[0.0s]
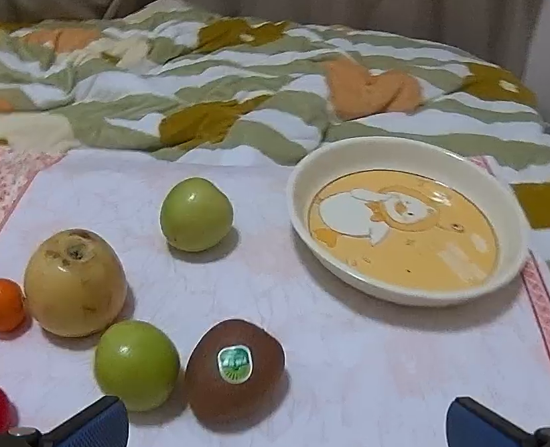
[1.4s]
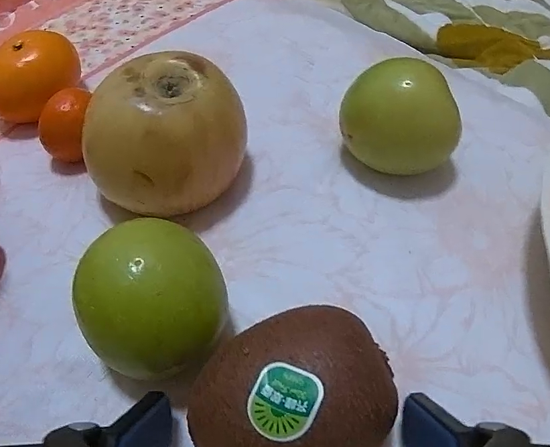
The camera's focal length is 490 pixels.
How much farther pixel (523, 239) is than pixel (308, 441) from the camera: 8.6 cm.
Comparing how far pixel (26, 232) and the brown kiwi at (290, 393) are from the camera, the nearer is the brown kiwi at (290, 393).
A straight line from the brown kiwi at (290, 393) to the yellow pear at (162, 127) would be 10.9 cm long.
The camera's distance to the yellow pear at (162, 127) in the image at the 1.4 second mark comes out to 18.3 cm.
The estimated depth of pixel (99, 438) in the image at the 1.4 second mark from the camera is 10.0 cm.
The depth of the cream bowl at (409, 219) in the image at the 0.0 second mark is 41.7 cm.
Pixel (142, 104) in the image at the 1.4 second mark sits 18.3 cm from the camera.
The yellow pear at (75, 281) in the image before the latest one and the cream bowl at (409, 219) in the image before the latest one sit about 27.2 cm from each other.
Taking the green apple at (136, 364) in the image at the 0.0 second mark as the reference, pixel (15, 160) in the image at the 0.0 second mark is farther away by 24.8 cm.
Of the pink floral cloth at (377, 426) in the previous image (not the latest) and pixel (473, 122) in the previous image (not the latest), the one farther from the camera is pixel (473, 122) in the previous image (not the latest).
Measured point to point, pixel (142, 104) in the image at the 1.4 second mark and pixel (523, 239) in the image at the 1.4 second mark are 17.3 cm apart.
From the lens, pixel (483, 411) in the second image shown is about 16.0 cm away.
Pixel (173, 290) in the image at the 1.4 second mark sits 14.5 cm from the camera.
